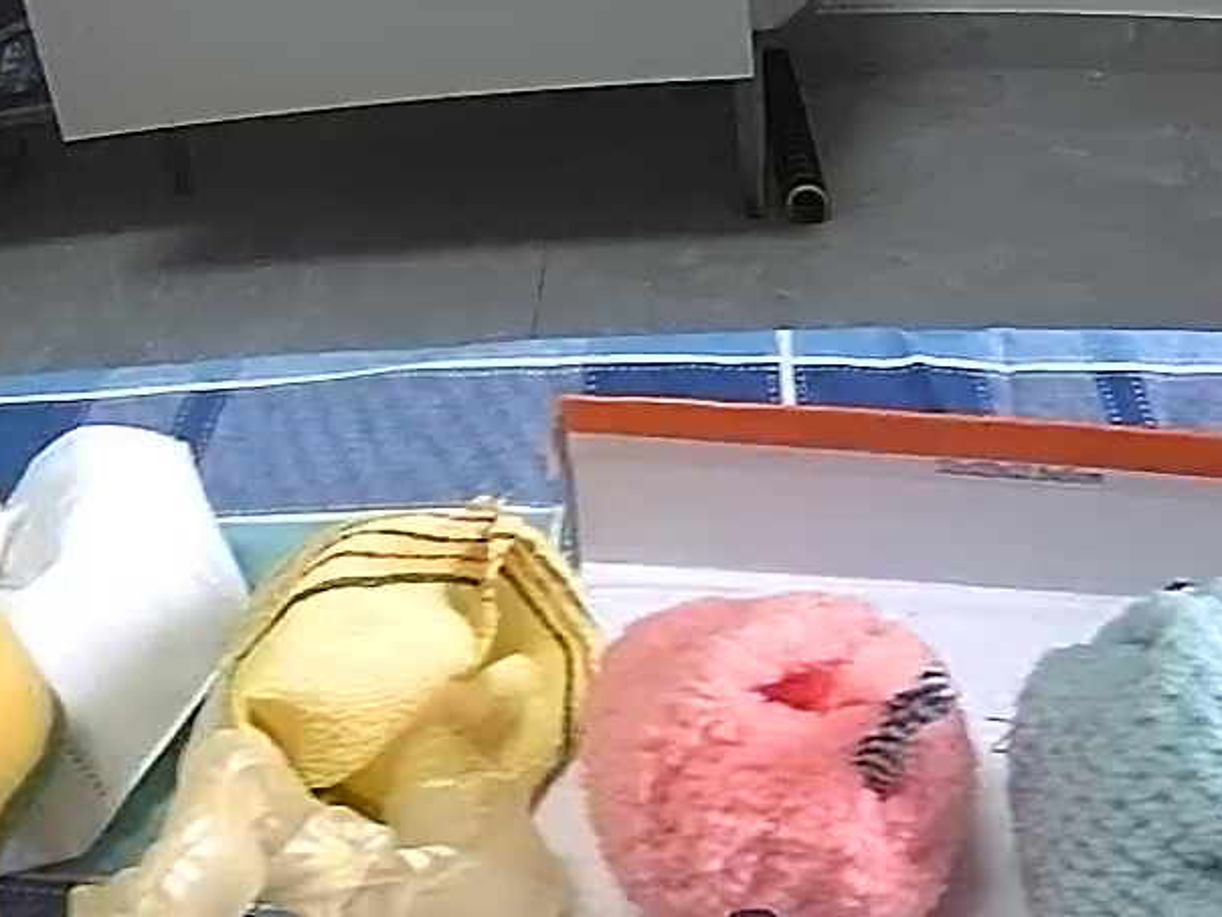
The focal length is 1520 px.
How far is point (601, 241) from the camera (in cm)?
136.0
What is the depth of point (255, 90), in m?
1.232
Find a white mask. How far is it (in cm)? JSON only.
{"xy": [120, 606], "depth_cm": 35.1}
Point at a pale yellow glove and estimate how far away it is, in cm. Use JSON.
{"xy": [322, 891], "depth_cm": 25.3}
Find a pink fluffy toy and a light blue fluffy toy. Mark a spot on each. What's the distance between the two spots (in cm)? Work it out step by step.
Pink fluffy toy: at (777, 764), depth: about 24.6 cm
Light blue fluffy toy: at (1212, 784), depth: about 22.3 cm
Difference across the image: about 7.1 cm
Depth difference = 24.6 - 22.3 = 2.3 cm
Distance = sqrt(difference across the image^2 + depth difference^2) = sqrt(7.1^2 + 2.3^2) = 7.5 cm
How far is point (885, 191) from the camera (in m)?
1.365
